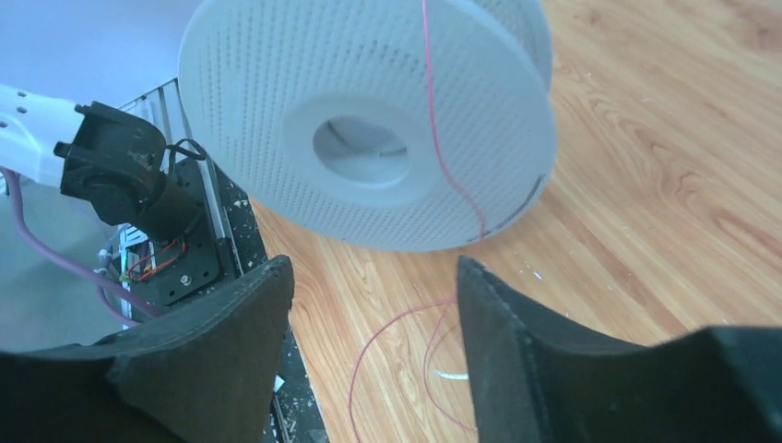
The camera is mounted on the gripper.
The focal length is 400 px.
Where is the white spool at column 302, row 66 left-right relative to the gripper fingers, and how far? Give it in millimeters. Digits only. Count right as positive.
-30

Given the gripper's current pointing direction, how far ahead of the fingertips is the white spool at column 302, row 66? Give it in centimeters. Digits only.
7.4

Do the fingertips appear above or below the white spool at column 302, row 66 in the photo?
below

